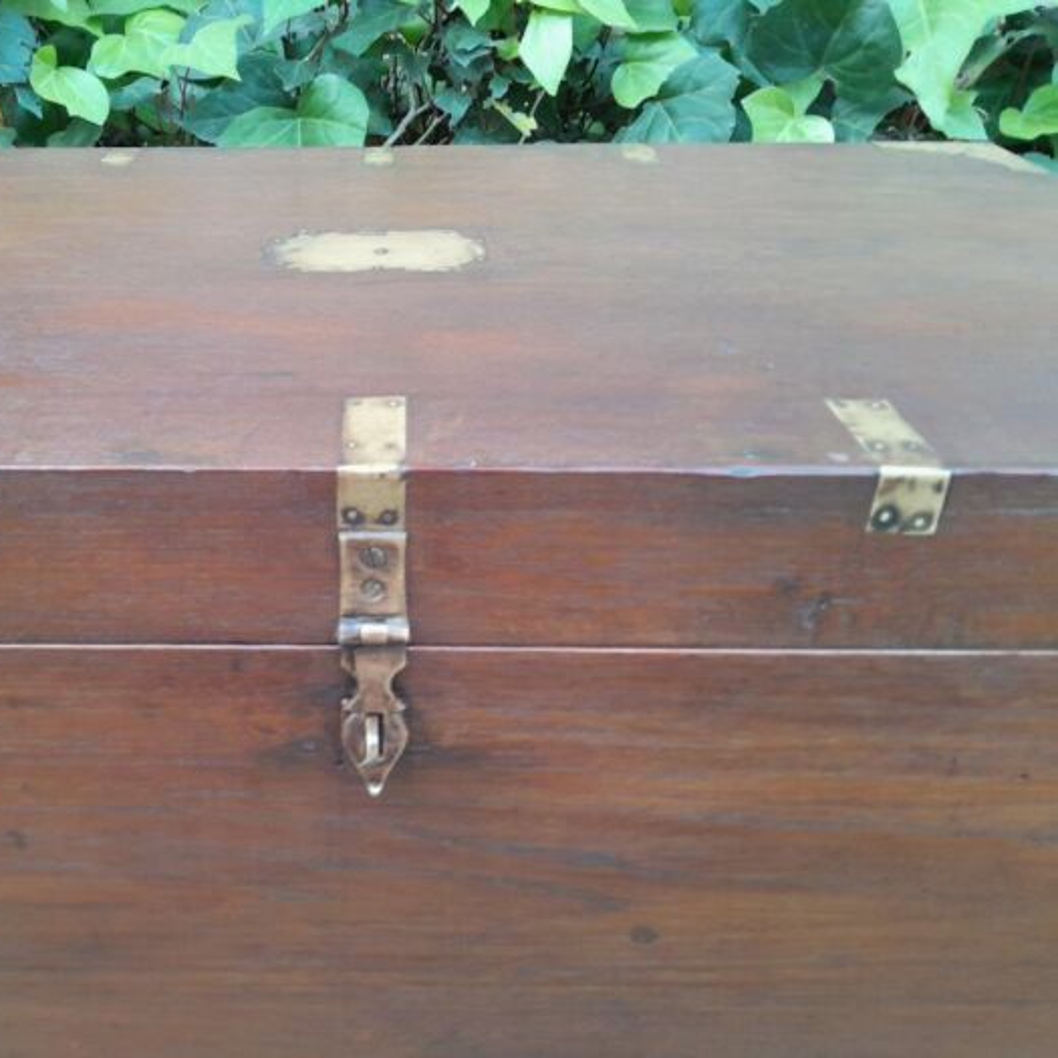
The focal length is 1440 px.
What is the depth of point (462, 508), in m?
0.46
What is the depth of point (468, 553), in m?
0.47
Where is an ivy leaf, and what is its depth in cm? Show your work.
Location: (307, 119)
Endpoints: (218, 140), (365, 105)
Apparent span = sqrt((365 - 218)^2 + (140 - 105)^2) = 151 px
Actual span ≈ 9.0 cm
Depth = focal length * actual span / apparent span = 1440 * 9.0 / 151 = 85.8 cm
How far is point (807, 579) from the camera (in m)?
0.47
